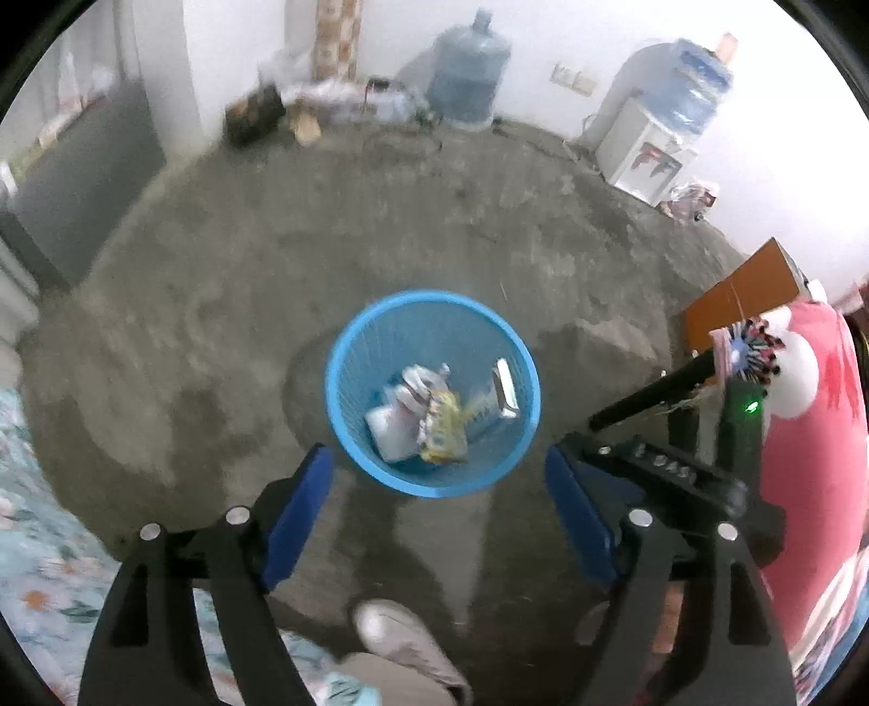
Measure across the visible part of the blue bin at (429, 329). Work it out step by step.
Real size ≈ 24.6 cm
Edges: (326, 394), (540, 394)
Apparent size = 540 − 326 = 214 px
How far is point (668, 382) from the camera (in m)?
0.421
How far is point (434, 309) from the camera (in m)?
0.443
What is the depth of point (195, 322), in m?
0.566
